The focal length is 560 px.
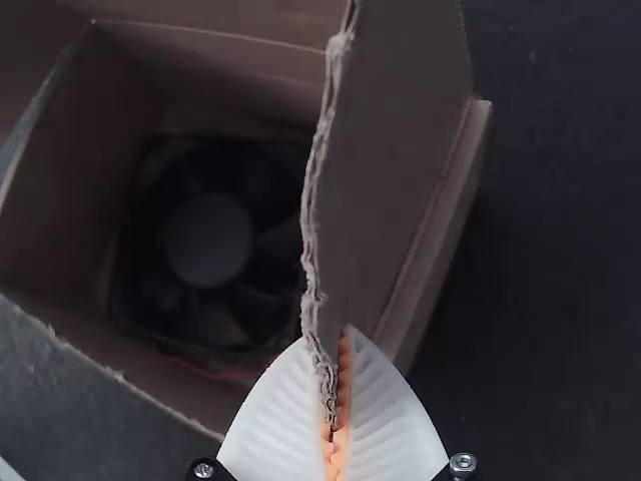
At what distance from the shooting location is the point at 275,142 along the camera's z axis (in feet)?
0.863

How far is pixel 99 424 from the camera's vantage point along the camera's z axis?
318 millimetres

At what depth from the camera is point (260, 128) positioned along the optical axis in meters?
0.266

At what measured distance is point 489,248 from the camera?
239 mm

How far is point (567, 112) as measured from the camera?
22.3 cm

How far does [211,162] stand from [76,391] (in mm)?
184

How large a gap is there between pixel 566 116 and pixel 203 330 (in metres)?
0.205

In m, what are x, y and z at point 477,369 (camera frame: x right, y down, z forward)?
(0.069, 0.054, 0.243)

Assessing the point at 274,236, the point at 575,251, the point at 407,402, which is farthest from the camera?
the point at 274,236

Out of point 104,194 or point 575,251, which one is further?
point 104,194

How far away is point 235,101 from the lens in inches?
9.94

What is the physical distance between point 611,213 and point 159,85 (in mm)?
231

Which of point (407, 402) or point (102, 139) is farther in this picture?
point (102, 139)

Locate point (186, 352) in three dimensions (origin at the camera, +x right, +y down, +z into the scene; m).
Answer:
(-0.073, 0.052, 0.275)

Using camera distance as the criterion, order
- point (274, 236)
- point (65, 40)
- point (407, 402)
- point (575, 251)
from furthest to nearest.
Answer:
point (274, 236) > point (575, 251) > point (65, 40) > point (407, 402)

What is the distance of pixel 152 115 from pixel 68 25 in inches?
3.35

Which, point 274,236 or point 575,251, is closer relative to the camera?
point 575,251

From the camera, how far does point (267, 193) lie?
261 mm

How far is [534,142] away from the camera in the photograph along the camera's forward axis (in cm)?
22.9

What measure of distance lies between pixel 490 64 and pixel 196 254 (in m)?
0.170

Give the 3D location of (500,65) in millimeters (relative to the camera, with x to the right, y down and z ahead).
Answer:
(80, -87, 231)

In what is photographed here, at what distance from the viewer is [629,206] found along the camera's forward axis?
0.217 m

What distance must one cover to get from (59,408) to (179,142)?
20.8cm
